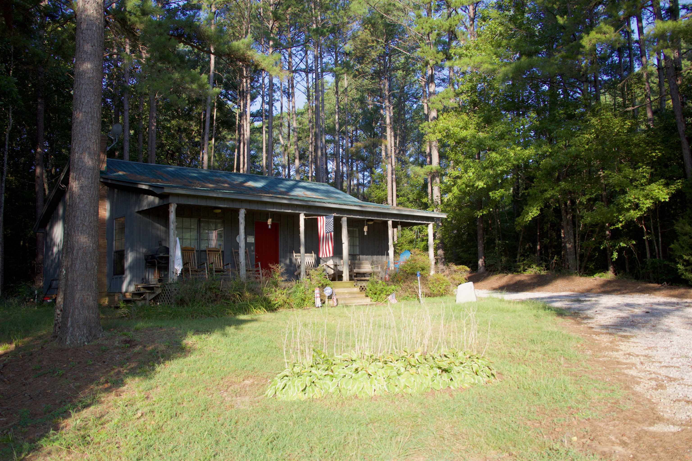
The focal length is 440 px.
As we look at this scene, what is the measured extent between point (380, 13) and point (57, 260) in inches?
732

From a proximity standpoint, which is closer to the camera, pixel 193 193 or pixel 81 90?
pixel 81 90

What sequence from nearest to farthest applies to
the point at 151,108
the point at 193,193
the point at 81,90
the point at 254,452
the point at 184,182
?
the point at 254,452 → the point at 81,90 → the point at 193,193 → the point at 184,182 → the point at 151,108

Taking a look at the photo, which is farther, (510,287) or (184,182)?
(510,287)

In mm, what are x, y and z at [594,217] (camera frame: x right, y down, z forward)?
(9074, -464, 16109)

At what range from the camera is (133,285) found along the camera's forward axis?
37.6 feet

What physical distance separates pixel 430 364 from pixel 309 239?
10.5 metres

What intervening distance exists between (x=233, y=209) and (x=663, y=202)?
1492cm

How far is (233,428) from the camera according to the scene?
154 inches

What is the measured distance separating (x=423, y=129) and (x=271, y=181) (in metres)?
8.27

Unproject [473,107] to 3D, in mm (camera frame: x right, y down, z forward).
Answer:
(6020, -5829, 20875)

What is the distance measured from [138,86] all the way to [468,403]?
10.1 metres

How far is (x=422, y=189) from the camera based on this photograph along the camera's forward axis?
89.0ft

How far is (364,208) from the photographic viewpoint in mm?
14656

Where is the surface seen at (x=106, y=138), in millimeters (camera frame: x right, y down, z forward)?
(-6549, -2519, 12062)

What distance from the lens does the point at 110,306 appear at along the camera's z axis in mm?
11656

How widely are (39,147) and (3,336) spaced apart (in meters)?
13.3

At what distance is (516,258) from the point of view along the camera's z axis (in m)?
23.1

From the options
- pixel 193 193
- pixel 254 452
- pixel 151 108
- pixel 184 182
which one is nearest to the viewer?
pixel 254 452

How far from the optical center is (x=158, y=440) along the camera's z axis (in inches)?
146

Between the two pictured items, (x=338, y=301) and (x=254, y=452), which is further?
(x=338, y=301)

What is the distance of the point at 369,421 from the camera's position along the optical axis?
403 cm

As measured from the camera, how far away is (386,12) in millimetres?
23172
